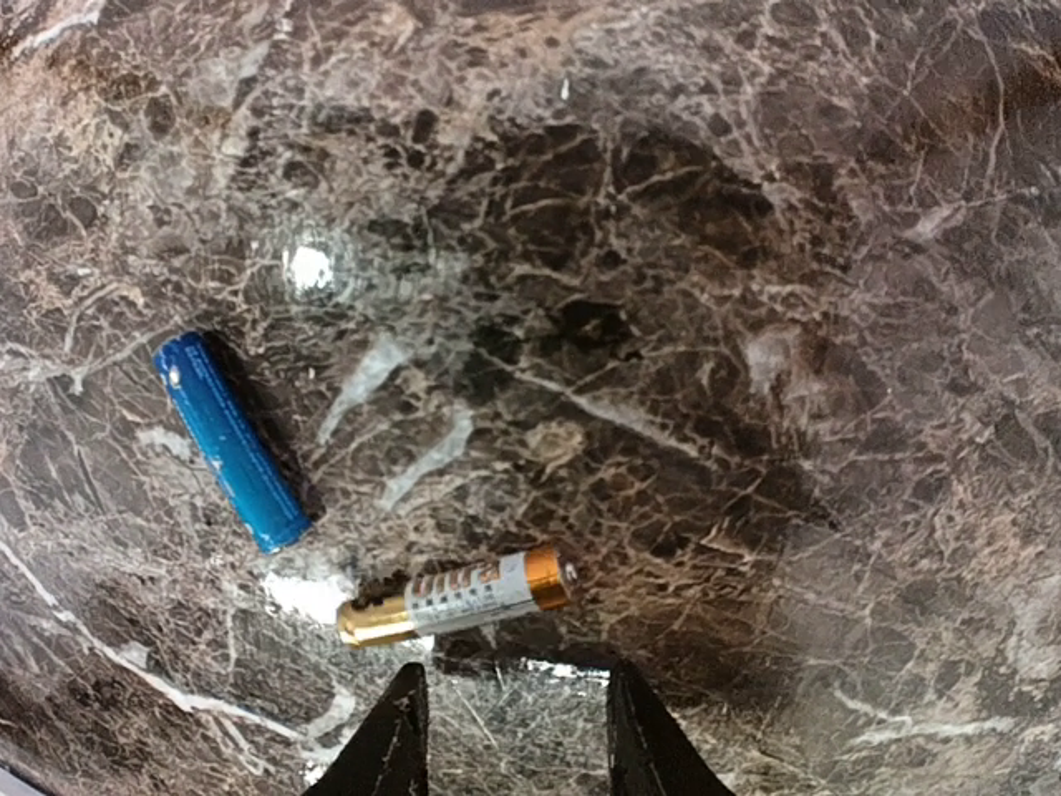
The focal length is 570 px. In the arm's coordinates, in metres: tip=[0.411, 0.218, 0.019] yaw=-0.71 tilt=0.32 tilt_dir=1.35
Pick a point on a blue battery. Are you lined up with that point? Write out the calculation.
Blue battery: at (241, 463)
Spot straight below the gripper: (520, 673)
Error right in the image ≈ -0.047 m
Error up in the image ≈ 0.041 m
Image right, in the arm's axes = (cos(yaw), sin(yaw)) = (cos(-0.71), sin(-0.71)) = (0.758, -0.652)
Image up, in the arm's axes = (-sin(yaw), cos(yaw)) = (0.652, 0.758)
Move = error right * image right + error up * image up = -0.047 * (0.758, -0.652) + 0.041 * (0.652, 0.758) = (-0.009, 0.062) m
New position = tip + move = (0.411, 0.218) + (-0.009, 0.062) = (0.402, 0.280) m
Length of the move = sqrt((-0.009)^2 + 0.062^2) = 0.063 m
Lined up (within 0.02 m)? 0.063 >= 0.02, so no
